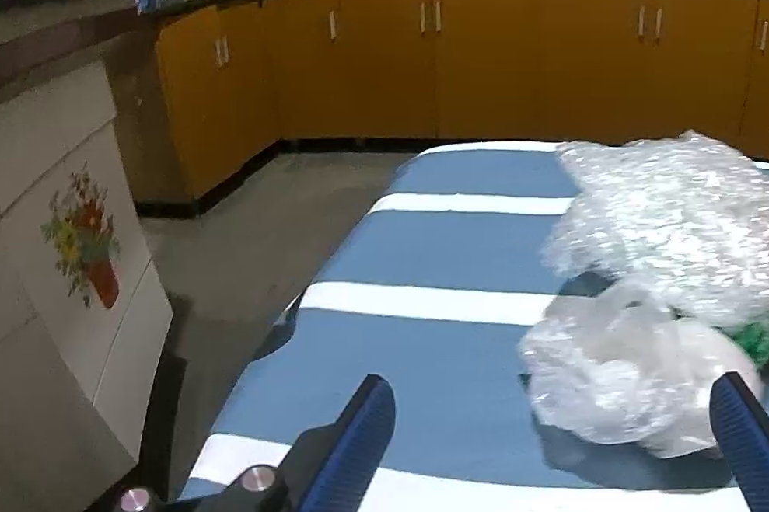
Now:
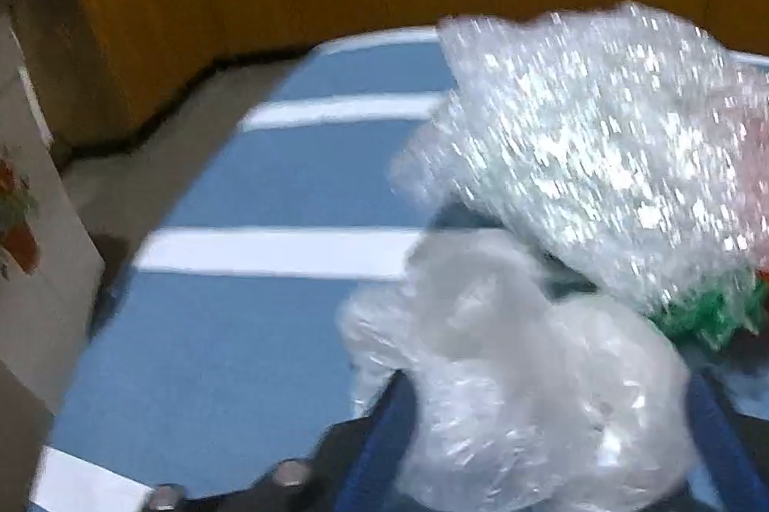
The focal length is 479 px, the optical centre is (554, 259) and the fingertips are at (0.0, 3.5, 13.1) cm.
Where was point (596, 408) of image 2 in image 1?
[698, 378]
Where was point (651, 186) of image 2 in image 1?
[718, 261]
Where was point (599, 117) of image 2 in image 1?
[683, 219]
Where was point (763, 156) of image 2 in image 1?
out of view
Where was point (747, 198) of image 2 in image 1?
out of view
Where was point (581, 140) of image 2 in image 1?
[673, 233]
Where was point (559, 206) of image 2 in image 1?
[661, 273]
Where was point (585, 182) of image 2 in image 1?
[677, 259]
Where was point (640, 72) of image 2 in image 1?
[706, 189]
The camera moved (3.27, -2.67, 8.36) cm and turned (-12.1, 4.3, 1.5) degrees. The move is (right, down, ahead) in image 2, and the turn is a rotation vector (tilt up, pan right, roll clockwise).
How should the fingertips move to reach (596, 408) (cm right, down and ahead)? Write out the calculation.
Match in image 1: (698, 378)
Lens distortion: small
With the camera's turn undone = (698, 378) rotated by (12.1, -4.3, -1.5) degrees = (658, 270)
Parallax in y = 270 - 408 = -138 px
Pixels from centre = 270 - 259 = 11 px
Depth = (focal length * move down - pixels from centre * move ahead) / parallax = (479 * (-2.67) - 11 * 8.36) / (-138) = (-1278.93 - 91.96) / (-138) = -1370.89 / (-138) = 9.9 cm
Right of the camera = (x - centre x) * depth / focal length = (596 - 554) * 9.9 / 479 = 0.9 cm
Down from the camera = (y - centre y) * depth / focal length = (408 - 259) * 9.9 / 479 = 3.1 cm
From the fingertips = (right, down, depth) - fingertips = (0.9, 3.1, 9.9) - (0.0, 3.5, 13.1) = (0.9, -0.4, -3.2) cm
If I closed now, would that point be between the fingertips? maybe
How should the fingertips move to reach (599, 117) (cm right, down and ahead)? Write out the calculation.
Match in image 1: (683, 219)
Lens distortion: too large to triangulate
Depth ~ 15.7 cm
Right of the camera = (x - centre x) * depth / focal length = (599 - 554) * 15.7 / 479 = 1.5 cm
Down from the camera = (y - centre y) * depth / focal length = (117 - 259) * 15.7 / 479 = -4.7 cm
From the fingertips = (right, down, depth) - fingertips = (1.5, -4.7, 15.7) - (0.0, 3.5, 13.1) = (1.5, -8.2, 2.6) cm
If I closed now, would that point be between the fingertips? no
